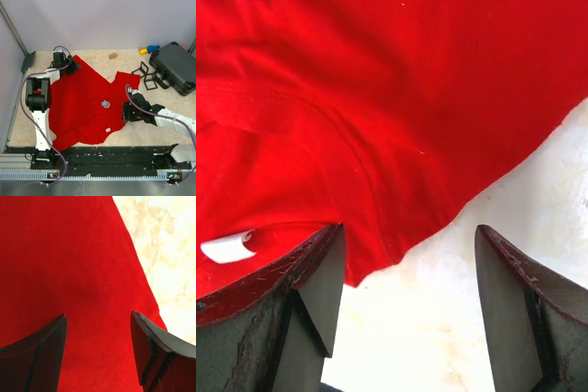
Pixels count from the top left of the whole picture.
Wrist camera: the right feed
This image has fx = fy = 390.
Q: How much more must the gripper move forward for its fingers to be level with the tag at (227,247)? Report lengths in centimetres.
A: 2.5 cm more.
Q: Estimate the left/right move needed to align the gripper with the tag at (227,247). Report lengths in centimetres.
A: For the tag at (227,247): 9.8 cm left.
